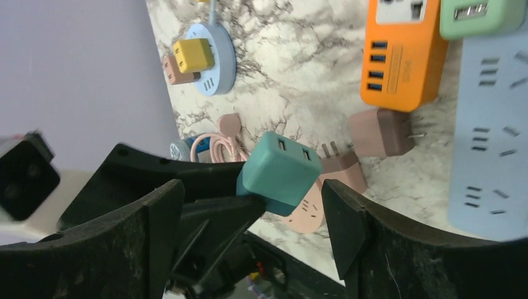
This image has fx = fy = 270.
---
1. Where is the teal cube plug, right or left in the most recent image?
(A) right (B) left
(A)
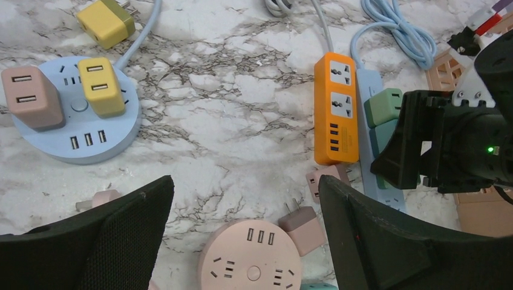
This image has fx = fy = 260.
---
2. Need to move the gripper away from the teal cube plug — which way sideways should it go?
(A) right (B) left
(B)
